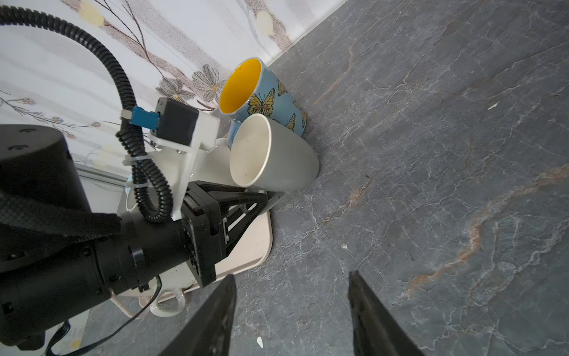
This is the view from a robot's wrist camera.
Prompt: Estimate the distance between the camera and the surface at (76, 46).
Response: Around 43.1 cm.

Prompt: Work out how far the surface at (116, 13) is from the camera's viewpoint.
Response: Around 39.5 cm.

Prompt: What distance is the surface at (209, 216) from the camera at?
Response: Around 17.5 cm.

Prompt: What distance is there between the surface at (116, 13) and the surface at (188, 232)?
Response: Around 48.5 cm.

Prompt: Please identify which of the surface at (367, 330) and the surface at (268, 293) is nearest the camera.
Response: The surface at (367, 330).

Prompt: Depth order question: does the surface at (498, 64) come after the surface at (188, 232) going away from the camera? Yes or no?
Response: Yes.

